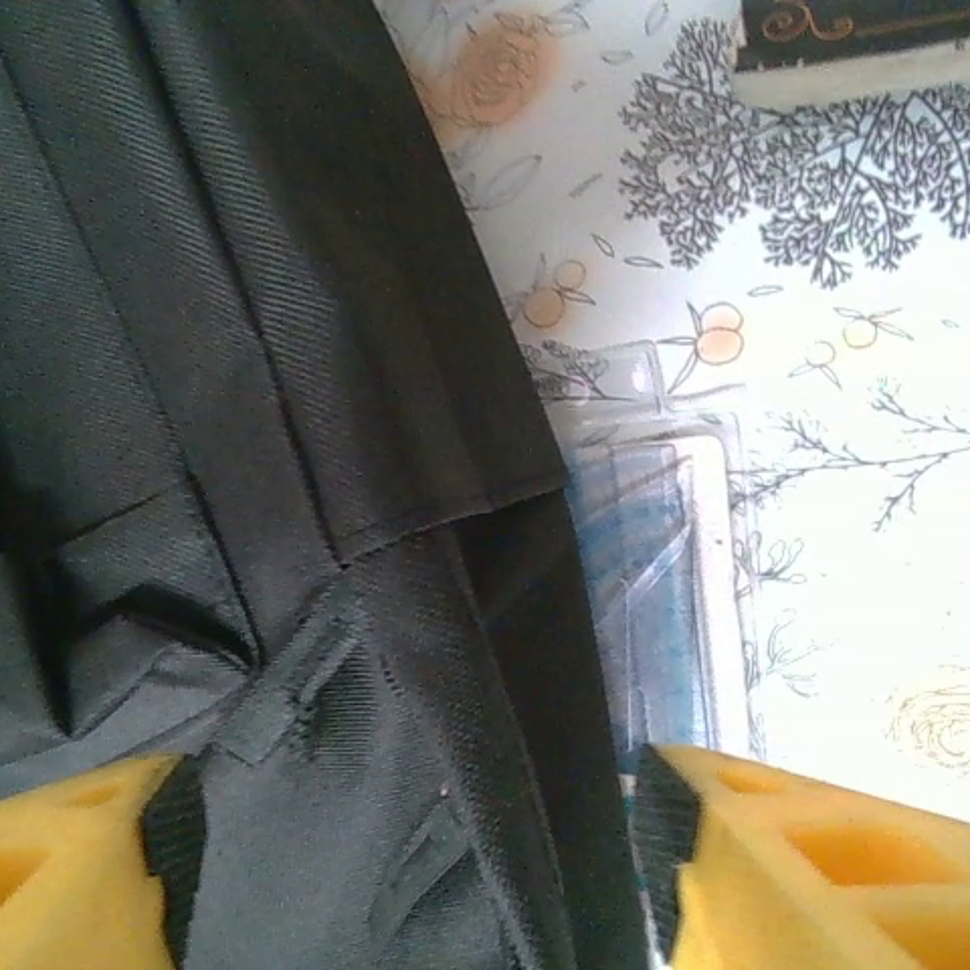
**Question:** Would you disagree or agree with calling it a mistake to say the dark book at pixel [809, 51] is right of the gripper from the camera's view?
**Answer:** disagree

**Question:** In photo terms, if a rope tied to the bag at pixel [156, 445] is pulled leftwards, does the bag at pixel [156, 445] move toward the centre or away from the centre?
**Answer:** away from the centre

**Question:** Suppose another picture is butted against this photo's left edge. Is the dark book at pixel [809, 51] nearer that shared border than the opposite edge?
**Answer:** no

